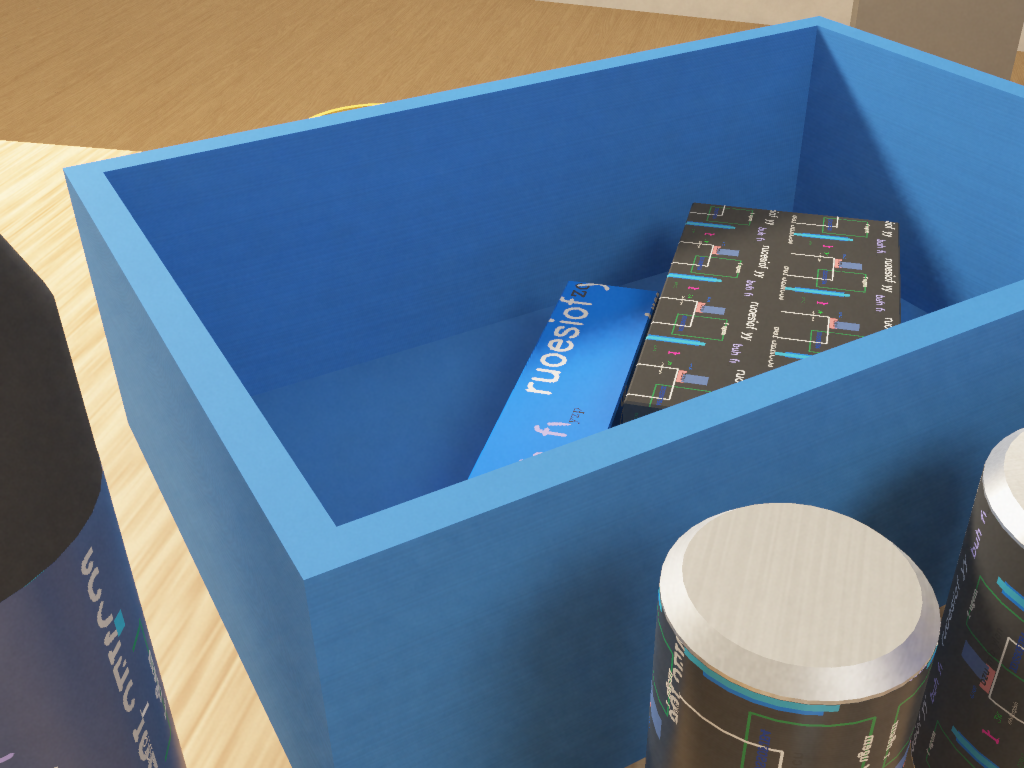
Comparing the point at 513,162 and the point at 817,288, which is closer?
the point at 817,288

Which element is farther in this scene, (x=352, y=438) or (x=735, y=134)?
(x=735, y=134)

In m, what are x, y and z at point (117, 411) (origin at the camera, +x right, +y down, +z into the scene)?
(-0.177, 0.012, 0.500)

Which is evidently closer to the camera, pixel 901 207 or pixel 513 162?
pixel 513 162

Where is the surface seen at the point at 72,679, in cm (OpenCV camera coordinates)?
(-8.3, 5.6, 21.0)

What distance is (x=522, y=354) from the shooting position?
0.528 m

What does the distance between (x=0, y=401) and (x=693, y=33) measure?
3744 millimetres

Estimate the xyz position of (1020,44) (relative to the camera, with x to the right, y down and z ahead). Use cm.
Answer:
(157.6, -105.2, 345.3)

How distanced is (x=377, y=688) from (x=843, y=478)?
0.480ft

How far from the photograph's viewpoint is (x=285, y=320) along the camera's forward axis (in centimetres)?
49.2

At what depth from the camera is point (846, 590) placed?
0.693ft

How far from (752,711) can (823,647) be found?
0.017 m

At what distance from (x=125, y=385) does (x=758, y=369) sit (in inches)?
9.92

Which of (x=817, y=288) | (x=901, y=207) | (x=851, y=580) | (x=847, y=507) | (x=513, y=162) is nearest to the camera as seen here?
(x=851, y=580)

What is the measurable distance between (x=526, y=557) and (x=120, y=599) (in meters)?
0.094

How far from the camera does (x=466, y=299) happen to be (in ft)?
1.761

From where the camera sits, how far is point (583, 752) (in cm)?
32.2

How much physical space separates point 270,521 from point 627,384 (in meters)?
0.216

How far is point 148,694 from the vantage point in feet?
0.784

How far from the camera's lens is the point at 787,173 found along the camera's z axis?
60.4cm

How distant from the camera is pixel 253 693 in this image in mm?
364

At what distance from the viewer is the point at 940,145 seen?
51.7 cm

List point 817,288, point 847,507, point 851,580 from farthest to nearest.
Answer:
point 817,288 > point 847,507 > point 851,580
